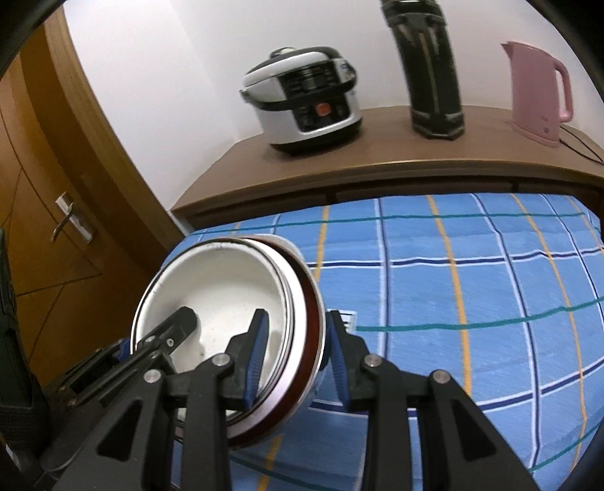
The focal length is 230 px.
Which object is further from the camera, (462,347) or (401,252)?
(401,252)

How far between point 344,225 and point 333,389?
0.209 meters

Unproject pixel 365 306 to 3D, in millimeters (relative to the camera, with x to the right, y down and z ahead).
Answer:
(71, 48, 221)

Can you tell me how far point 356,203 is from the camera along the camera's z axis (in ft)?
1.086

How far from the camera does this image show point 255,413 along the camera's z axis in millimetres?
74

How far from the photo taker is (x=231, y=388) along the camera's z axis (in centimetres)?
6.5

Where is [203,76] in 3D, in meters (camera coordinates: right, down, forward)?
(-0.297, -0.592, 0.537)

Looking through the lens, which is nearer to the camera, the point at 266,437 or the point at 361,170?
the point at 266,437

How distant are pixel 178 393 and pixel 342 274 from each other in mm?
217

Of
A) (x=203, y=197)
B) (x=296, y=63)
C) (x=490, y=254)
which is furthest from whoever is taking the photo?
(x=203, y=197)

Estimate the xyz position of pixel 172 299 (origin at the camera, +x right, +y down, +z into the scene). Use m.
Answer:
(-0.084, 0.028, 0.143)

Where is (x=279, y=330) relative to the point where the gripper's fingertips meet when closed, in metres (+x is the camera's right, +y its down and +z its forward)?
(-0.010, 0.004, -0.003)

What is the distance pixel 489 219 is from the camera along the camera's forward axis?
225 millimetres

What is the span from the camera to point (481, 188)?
27.2 centimetres

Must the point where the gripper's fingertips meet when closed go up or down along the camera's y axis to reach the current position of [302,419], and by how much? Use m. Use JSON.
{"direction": "down", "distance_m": 0.102}

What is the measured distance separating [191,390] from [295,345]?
0.044 metres

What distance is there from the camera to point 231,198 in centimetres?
42.7

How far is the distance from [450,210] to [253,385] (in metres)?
0.314

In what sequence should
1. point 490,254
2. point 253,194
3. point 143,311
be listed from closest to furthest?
point 143,311
point 490,254
point 253,194

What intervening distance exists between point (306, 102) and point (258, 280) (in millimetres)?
332

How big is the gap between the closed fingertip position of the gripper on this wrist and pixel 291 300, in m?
0.035

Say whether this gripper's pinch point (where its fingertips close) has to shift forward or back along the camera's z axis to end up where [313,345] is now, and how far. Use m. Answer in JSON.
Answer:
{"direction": "back", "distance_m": 0.040}

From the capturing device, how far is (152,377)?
6.3 cm

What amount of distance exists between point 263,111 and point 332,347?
408mm

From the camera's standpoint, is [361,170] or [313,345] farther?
[361,170]

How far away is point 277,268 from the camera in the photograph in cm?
10.9

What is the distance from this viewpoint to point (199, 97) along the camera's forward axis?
0.540 metres
